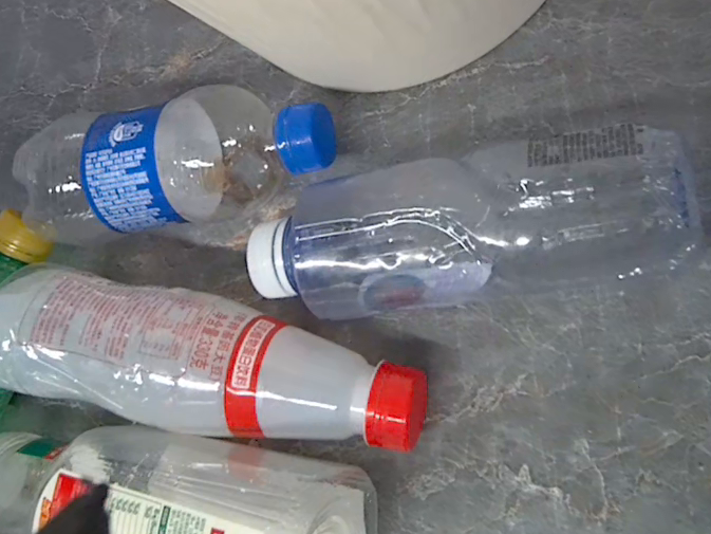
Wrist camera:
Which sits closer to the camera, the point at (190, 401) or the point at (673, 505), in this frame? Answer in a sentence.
I'd say the point at (673, 505).
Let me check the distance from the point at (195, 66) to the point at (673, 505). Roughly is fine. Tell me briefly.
Around 31 centimeters, point to point.
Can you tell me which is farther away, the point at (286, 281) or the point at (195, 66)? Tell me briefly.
Probably the point at (195, 66).
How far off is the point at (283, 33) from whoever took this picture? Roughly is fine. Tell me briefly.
Roughly 28 centimeters.
